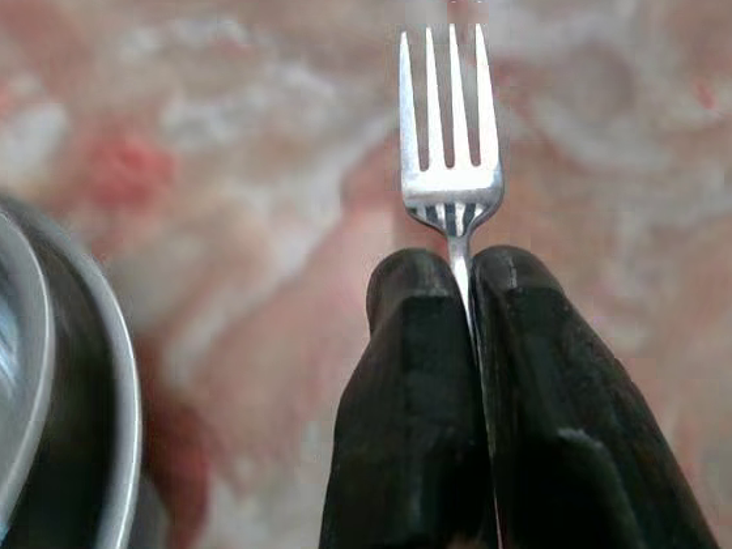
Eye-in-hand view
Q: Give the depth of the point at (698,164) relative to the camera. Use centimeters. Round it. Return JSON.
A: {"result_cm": 22}
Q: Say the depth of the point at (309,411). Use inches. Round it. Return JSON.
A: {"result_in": 6}
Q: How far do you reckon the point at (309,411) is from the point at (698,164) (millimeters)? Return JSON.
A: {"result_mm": 195}
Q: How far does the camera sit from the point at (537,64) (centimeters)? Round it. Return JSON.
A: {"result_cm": 26}
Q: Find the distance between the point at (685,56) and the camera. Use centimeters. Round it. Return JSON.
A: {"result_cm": 27}
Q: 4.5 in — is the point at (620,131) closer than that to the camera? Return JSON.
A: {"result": false}
